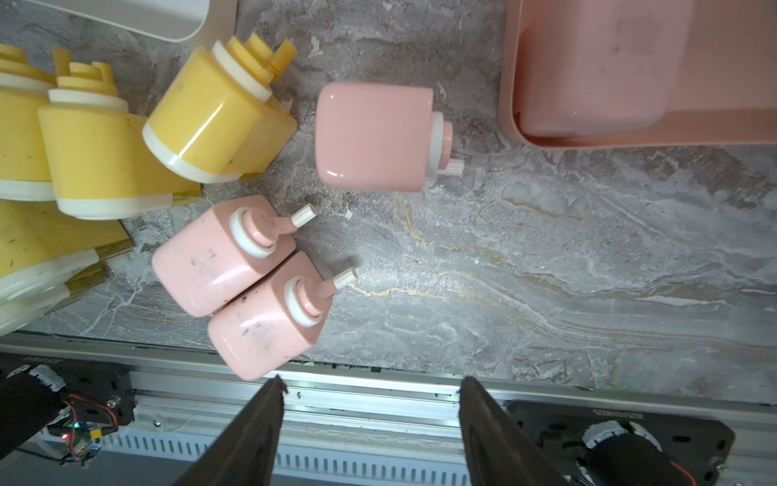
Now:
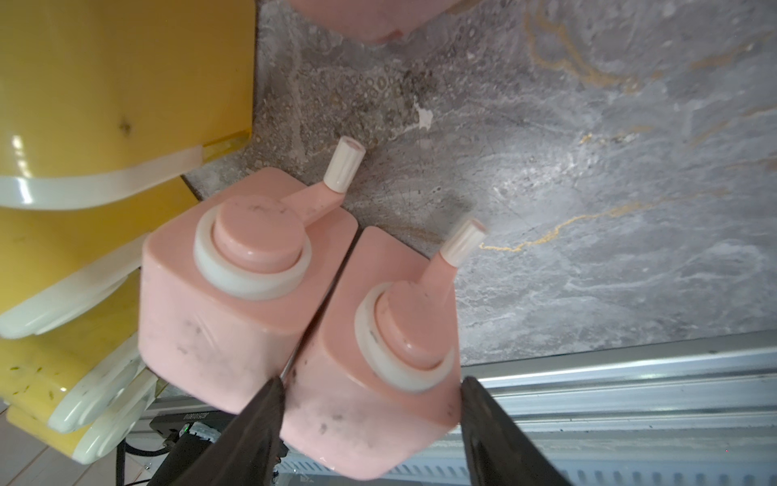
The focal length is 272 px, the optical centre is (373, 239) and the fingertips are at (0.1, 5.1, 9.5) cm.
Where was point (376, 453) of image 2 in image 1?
[266, 354]
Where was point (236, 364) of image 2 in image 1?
[220, 280]
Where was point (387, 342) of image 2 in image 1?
[298, 298]
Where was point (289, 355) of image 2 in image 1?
[247, 287]
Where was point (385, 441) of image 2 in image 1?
[275, 346]
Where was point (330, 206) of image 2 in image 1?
[289, 231]
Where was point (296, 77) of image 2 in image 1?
[298, 165]
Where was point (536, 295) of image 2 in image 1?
[370, 324]
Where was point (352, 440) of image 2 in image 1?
[257, 342]
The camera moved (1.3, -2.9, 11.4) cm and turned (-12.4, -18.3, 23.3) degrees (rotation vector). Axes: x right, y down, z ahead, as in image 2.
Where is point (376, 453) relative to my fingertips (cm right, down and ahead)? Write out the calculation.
Match in image 1: (266, 354)
Lens distortion: small
Corrected for the turn = (266, 354) rotated by (12.4, 18.3, -23.3) degrees = (396, 299)
Parallax in y = 299 - 453 = -154 px
Pixels from centre = 299 - 239 = 60 px
Depth = (focal length * move down - pixels from centre * move ahead) / parallax = (272 * (-2.9) - 60 * 11.4) / (-154) = (-788.8 - 684) / (-154) = -1472.8 / (-154) = 9.6 cm
Right of the camera: about 0.2 cm
Down from the camera: about 7.0 cm
From the fingertips = (right, down, depth) - fingertips = (0.2, 7.0, 9.6) - (0.1, 5.1, 9.5) = (0.1, 1.9, 0.1) cm
Would closing now pinch that exact spot? maybe
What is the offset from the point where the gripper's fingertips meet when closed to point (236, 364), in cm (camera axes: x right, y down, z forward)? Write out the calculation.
Match in image 1: (220, 280)
Lens distortion: small
Corrected for the turn = (220, 280) rotated by (12.4, 18.3, -23.3) degrees = (334, 254)
Parallax in y = 254 - 364 = -110 px
Pixels from centre = 254 - 239 = 15 px
Depth = (focal length * move down - pixels from centre * move ahead) / parallax = (272 * (-2.9) - 15 * 11.4) / (-110) = (-788.8 - 171) / (-110) = -959.8 / (-110) = 8.7 cm
Right of the camera: about -4.4 cm
Down from the camera: about 3.7 cm
From the fingertips = (right, down, depth) - fingertips = (-4.4, 3.7, 8.7) - (0.1, 5.1, 9.5) = (-4.5, -1.4, -0.8) cm
Would closing now pinch that exact spot? maybe
